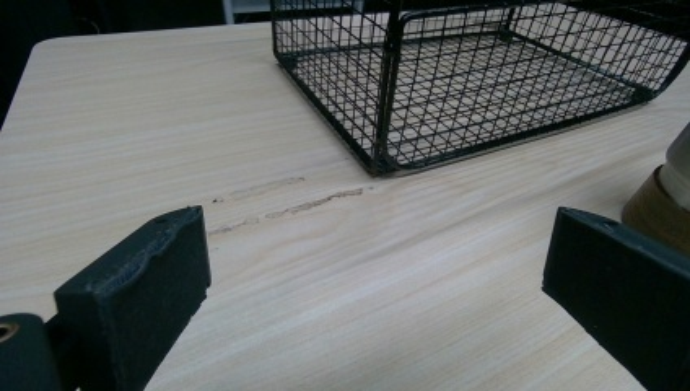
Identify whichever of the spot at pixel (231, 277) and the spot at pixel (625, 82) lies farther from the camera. The spot at pixel (625, 82).
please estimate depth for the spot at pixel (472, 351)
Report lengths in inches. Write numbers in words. Six inches.
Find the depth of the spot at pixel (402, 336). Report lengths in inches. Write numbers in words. Six inches.
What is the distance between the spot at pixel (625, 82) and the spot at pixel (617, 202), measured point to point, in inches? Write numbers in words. Eight inches.
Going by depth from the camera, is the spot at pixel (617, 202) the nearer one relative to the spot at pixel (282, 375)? No.
